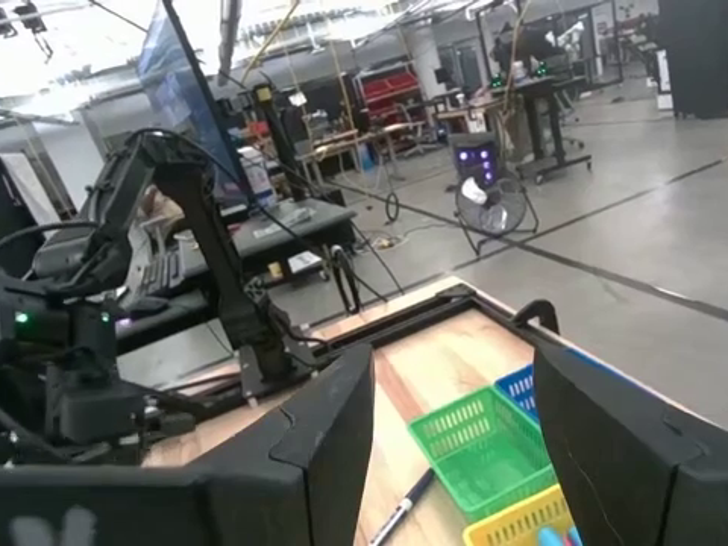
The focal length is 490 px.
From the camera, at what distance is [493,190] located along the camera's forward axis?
11.746ft

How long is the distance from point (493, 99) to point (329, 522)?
15.806ft

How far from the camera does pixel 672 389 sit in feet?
5.585

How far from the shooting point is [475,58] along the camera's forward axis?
4736 millimetres

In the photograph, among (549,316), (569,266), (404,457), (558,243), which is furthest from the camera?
(558,243)

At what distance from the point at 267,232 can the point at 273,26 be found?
3909mm

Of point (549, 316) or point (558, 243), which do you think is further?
point (558, 243)

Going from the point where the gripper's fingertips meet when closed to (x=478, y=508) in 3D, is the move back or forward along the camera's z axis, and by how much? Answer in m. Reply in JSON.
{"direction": "forward", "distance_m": 0.302}

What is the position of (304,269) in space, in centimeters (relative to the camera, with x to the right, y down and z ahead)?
(-42.9, -2.7, 365.7)

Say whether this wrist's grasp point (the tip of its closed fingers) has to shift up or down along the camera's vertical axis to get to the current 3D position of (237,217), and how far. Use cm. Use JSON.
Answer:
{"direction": "up", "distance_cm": 19.2}

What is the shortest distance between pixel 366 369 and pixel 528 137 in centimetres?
507.9

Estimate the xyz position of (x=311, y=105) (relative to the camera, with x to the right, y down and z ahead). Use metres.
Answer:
(-0.505, -1.655, 4.908)

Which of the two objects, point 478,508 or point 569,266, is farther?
point 569,266

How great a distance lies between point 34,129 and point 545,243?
14.319ft

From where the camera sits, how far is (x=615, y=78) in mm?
5072

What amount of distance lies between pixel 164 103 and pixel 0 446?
1142 millimetres

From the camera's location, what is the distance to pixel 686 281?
233.2 cm

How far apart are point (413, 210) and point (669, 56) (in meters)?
2.934

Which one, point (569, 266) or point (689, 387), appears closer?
point (689, 387)

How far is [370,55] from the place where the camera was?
4.836 metres

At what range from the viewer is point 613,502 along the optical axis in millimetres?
69

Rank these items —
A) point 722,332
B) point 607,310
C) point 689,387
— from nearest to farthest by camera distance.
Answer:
1. point 689,387
2. point 722,332
3. point 607,310

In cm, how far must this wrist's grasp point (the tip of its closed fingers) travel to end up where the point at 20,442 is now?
45.9

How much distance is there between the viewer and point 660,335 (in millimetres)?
2004

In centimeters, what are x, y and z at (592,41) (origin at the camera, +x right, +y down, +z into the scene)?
(228.4, -231.6, 470.5)

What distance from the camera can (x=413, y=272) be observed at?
3546 millimetres

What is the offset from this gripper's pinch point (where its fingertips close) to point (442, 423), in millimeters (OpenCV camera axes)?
(69, 153, 444)
